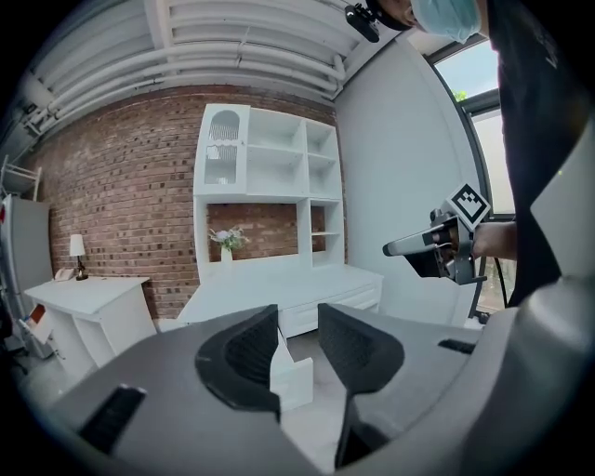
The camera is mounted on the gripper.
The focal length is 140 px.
### How far would I have to move to get from the drawer located at [357, 301] to the spot at pixel [304, 135] in a straight line? (in inches)
46.4 inches

### The spot at pixel [363, 139] from the spot at pixel [234, 219], distance? (in inches)
55.6 inches

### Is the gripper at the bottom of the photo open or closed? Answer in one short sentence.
The gripper is open.

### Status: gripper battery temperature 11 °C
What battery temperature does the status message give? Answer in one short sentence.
The battery temperature is 11 °C.

### Tell me whether the drawer located at [357, 301] is closer to the camera than the spot at pixel [304, 135].
yep

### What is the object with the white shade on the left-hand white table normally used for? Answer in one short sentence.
It is a lamp, used for giving light.

### Is the separation between the spot at pixel [234, 219] and the camera under 76 inches?
yep

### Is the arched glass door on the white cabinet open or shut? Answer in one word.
Shut

